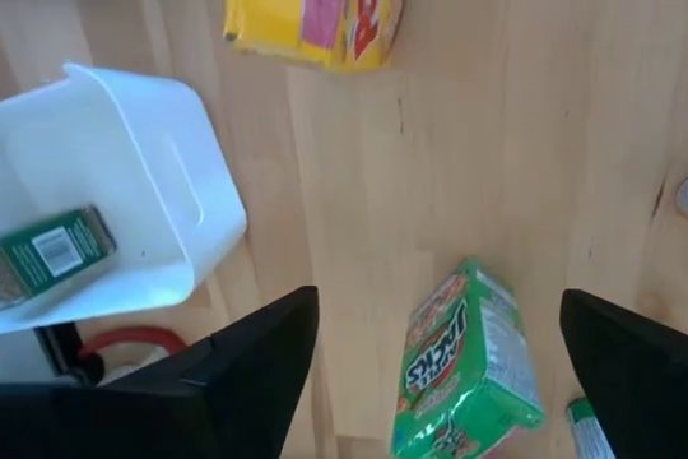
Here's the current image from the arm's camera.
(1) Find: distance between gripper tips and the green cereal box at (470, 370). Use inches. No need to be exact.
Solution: About 4in.
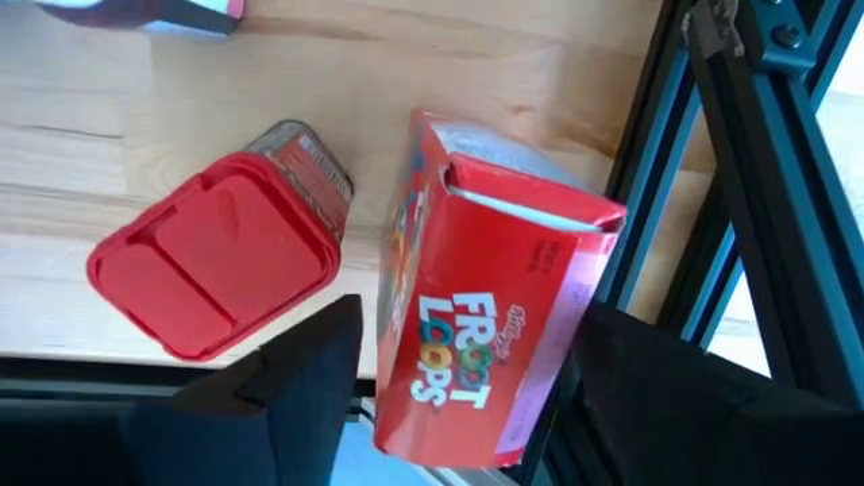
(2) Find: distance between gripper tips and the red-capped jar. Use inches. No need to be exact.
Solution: About 3in.
